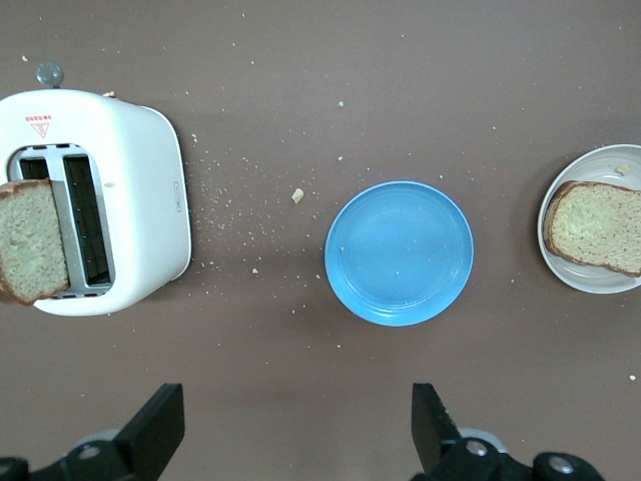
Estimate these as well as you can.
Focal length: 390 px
Which direction, right or left, do you sweep the toaster to get it closer to the gripper, as the camera sees it?
Answer:
right
If the toaster were nudged toward the picture's centre line, which way would it travel, left or right?
Answer:
right
